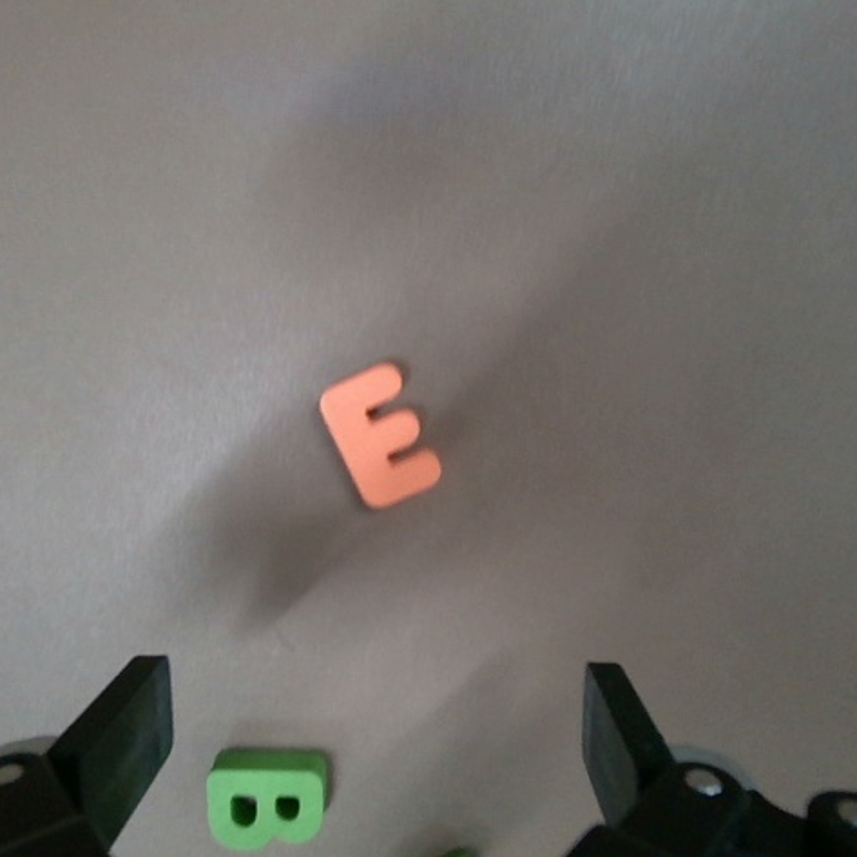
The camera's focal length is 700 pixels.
1. Stitching this image onto the left end of a panorama, would the green n-shaped letter near (265, 792) sit nearer the stitch line than the far edge?
no
2. A scan reads the image's pixels row by row starting from the top. Which does it reach first, the orange letter near (366, 439) or the green n-shaped letter near (265, 792)?
the orange letter
